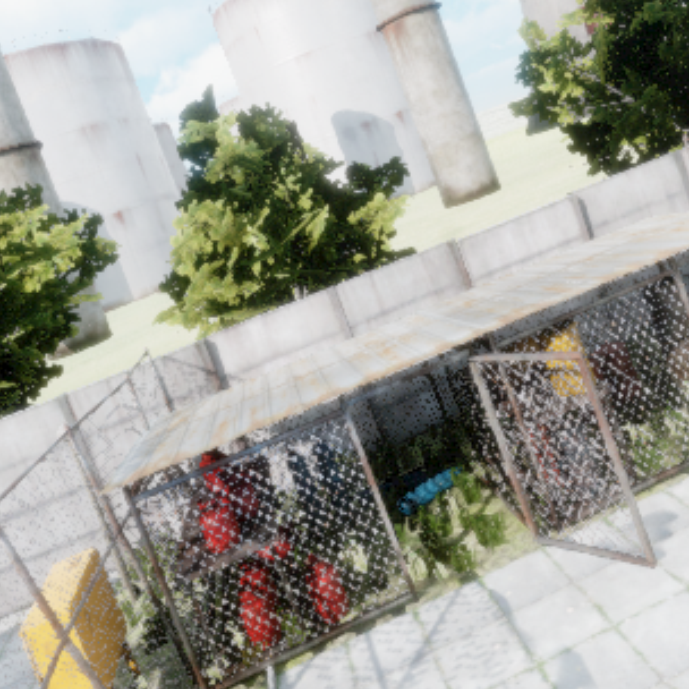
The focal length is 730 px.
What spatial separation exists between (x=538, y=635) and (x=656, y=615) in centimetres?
138

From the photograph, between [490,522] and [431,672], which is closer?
[431,672]

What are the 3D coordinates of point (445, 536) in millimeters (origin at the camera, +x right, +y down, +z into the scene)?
(1611, 2892, 12161)

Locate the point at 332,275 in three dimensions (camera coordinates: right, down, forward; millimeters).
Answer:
(-281, -1743, 17185)

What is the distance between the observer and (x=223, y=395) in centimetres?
1341

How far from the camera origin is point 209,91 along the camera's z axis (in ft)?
56.4

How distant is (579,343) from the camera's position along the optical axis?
1104cm

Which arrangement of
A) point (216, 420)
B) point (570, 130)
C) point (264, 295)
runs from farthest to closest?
point (570, 130) → point (264, 295) → point (216, 420)

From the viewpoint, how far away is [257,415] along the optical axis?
10431 millimetres

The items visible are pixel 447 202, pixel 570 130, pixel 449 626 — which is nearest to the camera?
pixel 449 626

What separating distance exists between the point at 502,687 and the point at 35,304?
567 inches

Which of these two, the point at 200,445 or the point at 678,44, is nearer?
the point at 200,445

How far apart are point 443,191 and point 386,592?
55195 millimetres

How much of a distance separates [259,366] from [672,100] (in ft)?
39.3

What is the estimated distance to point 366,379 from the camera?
392 inches

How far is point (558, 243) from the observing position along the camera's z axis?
1602 cm

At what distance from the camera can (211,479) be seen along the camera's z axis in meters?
13.0

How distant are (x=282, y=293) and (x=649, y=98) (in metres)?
10.8

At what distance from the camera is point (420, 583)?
1128cm

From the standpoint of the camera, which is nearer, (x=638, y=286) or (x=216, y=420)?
(x=638, y=286)

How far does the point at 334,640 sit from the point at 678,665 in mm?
4551

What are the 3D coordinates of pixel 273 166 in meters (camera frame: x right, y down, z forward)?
(-1.66, -4.23, 16.55)

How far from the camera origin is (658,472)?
11171 mm
